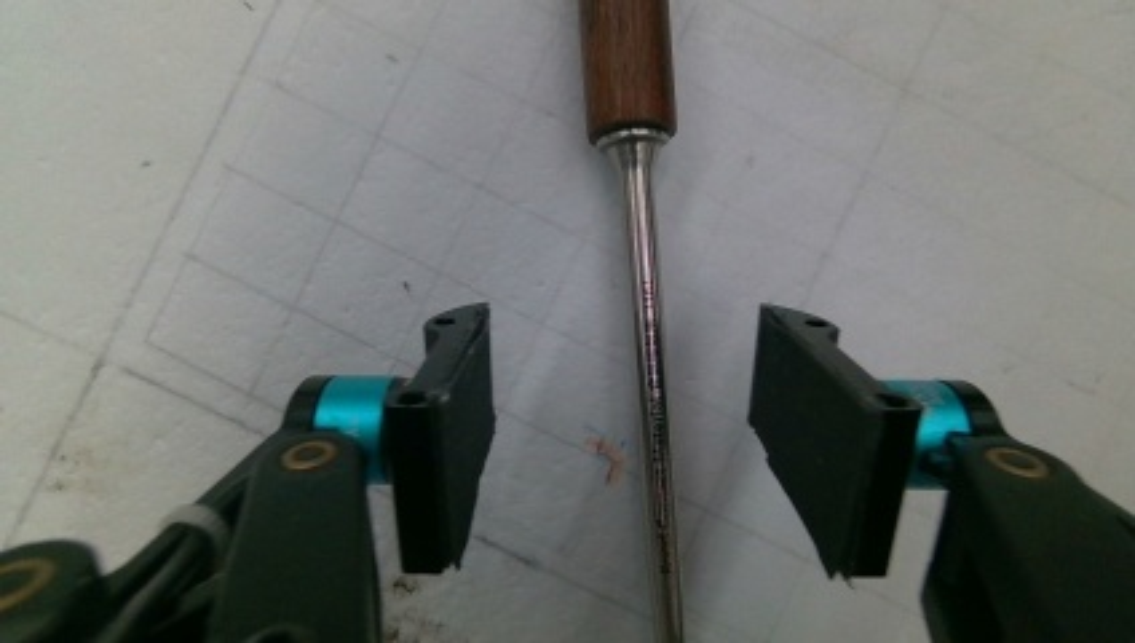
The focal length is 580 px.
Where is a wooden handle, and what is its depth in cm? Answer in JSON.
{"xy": [633, 57], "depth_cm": 10.6}
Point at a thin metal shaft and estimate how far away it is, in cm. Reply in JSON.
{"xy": [633, 146], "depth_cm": 11.0}
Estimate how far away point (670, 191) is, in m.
0.122
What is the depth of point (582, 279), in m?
0.122
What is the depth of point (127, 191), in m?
0.119
